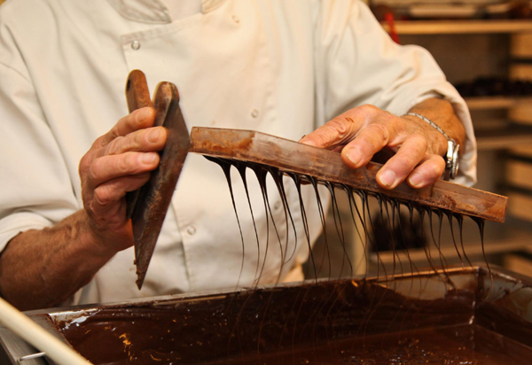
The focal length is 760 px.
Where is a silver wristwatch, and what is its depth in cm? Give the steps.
Pixel: (449, 150)
Edges: (416, 112), (457, 173)
Size in pixels = √((457 - 416)² + (173 - 112)²) = 73 px
Physical size ≈ 6.5 cm
Distance from the camera = focal length × physical size / size in pixels = 760 × 6.5 / 73 = 67.7 cm
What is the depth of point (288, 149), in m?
0.508
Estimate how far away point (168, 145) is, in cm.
50.8
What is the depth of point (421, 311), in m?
0.659
